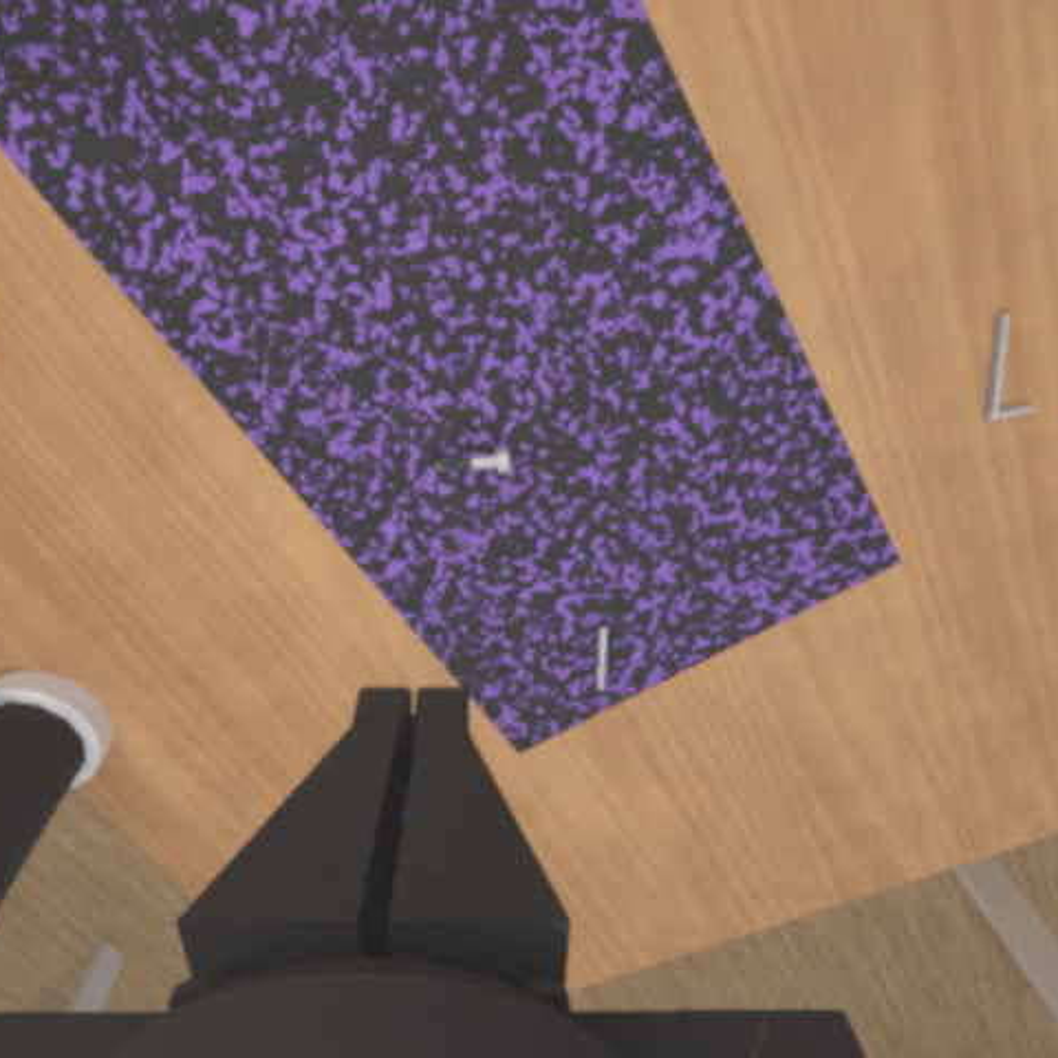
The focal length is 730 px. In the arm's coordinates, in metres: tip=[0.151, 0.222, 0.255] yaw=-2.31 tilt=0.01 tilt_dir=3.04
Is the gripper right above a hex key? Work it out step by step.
Hex key: at (999, 373)
Going straight down, the gripper lands at: (445, 352)
Offset right in the image: about 0.299 m
Offset up in the image: about -0.014 m
Image right, in the arm's axes = (cos(yaw), sin(yaw)) = (cos(-2.31), sin(-2.31)) = (-0.674, -0.739)
Image up, in the arm's axes = (-sin(yaw), cos(yaw)) = (0.739, -0.674)
Move = offset right * image right + offset up * image up = 0.299 * (-0.674, -0.739) + (-0.014) * (0.739, -0.674) = (-0.212, -0.212) m
New position = tip + move = (0.151, 0.222) + (-0.212, -0.212) = (-0.061, 0.010) m
Length of the move = sqrt((-0.212)^2 + (-0.212)^2) = 0.300 m
Lined up (within 0.02 m)? 0.300 >= 0.02, so no
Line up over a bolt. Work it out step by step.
Bolt: at (479, 461)
Going straight down, the gripper lands at: (445, 352)
Offset right in the image: about 0.019 m
Offset up in the image: about -0.059 m
Image right, in the arm's axes = (cos(yaw), sin(yaw)) = (cos(-2.31), sin(-2.31)) = (-0.674, -0.739)
Image up, in the arm's axes = (-sin(yaw), cos(yaw)) = (0.739, -0.674)
Move = offset right * image right + offset up * image up = 0.019 * (-0.674, -0.739) + (-0.059) * (0.739, -0.674) = (-0.056, 0.026) m
New position = tip + move = (0.151, 0.222) + (-0.056, 0.026) = (0.095, 0.248) m
Length of the move = sqrt((-0.056)^2 + 0.026^2) = 0.062 m
Lined up to begin with (within 0.02 m)? 0.062 >= 0.02, so no
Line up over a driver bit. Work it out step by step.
Driver bit: at (600, 655)
Going straight down, the gripper lands at: (445, 352)
Offset right in the image: about 0.097 m
Offset up in the image: about -0.197 m
Image right, in the arm's axes = (cos(yaw), sin(yaw)) = (cos(-2.31), sin(-2.31)) = (-0.674, -0.739)
Image up, in the arm's axes = (-sin(yaw), cos(yaw)) = (0.739, -0.674)
Move = offset right * image right + offset up * image up = 0.097 * (-0.674, -0.739) + (-0.197) * (0.739, -0.674) = (-0.211, 0.061) m
New position = tip + move = (0.151, 0.222) + (-0.211, 0.061) = (-0.060, 0.283) m
Length of the move = sqrt((-0.211)^2 + 0.061^2) = 0.220 m
Lined up to begin with (within 0.02 m)? 0.220 >= 0.02, so no
